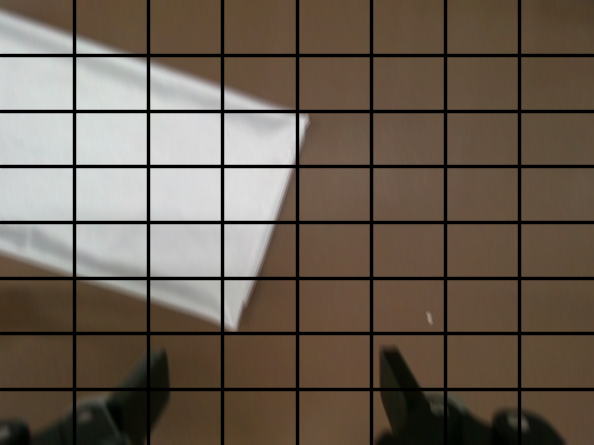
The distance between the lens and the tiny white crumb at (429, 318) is 23.1 inches.
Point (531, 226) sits 22.8 inches from the camera.
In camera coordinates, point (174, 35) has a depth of 21.3 inches.
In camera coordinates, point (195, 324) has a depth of 22.6 inches.
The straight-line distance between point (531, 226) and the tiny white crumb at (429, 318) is 8.8 inches.
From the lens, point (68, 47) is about 21.1 inches away.
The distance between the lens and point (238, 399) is 23.0 inches.
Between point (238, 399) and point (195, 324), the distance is 5.6 inches.
